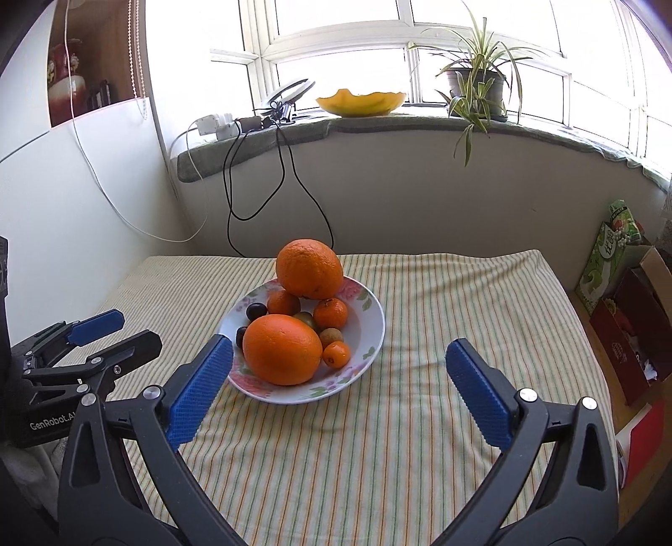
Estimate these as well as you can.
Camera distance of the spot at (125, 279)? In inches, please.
17.3 in
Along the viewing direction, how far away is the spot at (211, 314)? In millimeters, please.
331 mm
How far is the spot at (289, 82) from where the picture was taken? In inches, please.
33.7 in
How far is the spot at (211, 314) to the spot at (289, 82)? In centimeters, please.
97.1 cm
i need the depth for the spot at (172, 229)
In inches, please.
24.0 in
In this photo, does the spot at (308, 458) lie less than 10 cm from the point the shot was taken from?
No
